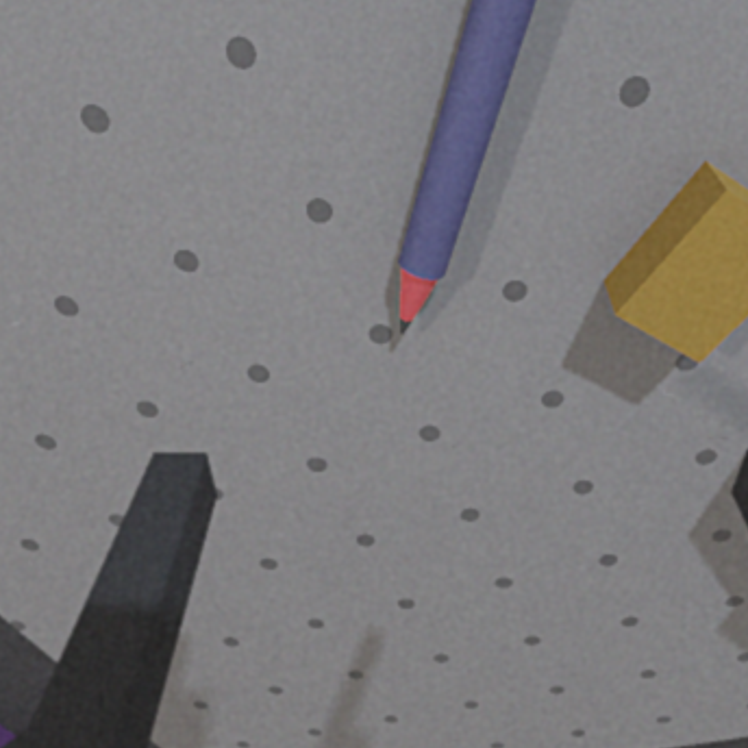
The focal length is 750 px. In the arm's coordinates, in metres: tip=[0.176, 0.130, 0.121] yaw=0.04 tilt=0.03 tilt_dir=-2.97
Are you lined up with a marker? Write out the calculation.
Marker: at (475, 96)
Going straight down, the gripper lands at: (458, 156)
Offset right in the picture: about 0.004 m
Offset up in the picture: about 0.018 m
Picture right, in the arm's axes = (cos(yaw), sin(yaw)) = (cos(0.04), sin(0.04)) = (0.999, 0.040)
Picture up, in the arm's axes = (-sin(yaw), cos(yaw)) = (-0.040, 0.999)
Move = offset right * picture right + offset up * picture up = 0.004 * (0.999, 0.040) + 0.018 * (-0.040, 0.999) = (0.003, 0.018) m
Target = tip + move = (0.176, 0.130) + (0.003, 0.018) = (0.179, 0.148) m
Length of the move = sqrt(0.003^2 + 0.018^2) = 0.018 m
Lined up (within 0.02 m)? 0.018 < 0.02, so yes
